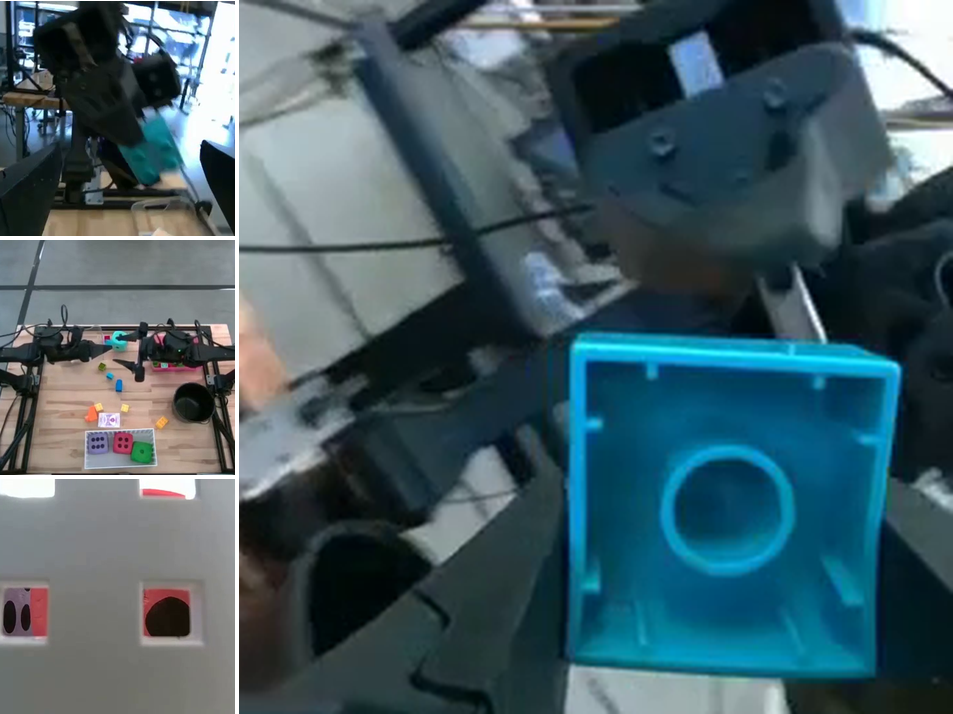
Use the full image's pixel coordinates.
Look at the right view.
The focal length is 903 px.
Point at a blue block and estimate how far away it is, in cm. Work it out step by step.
Pixel: (732, 507)
Edge pixels: (719, 674), (735, 341)
Apparent size = sqrt((735 - 719)^2 + (674 - 341)^2) = 333 px
Real size: about 3.4 cm
Distance = focal length * real size / apparent size = 903 * 3.4 / 333 = 9.2 cm
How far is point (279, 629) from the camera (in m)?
0.454
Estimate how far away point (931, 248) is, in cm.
20.5
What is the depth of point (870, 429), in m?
0.093
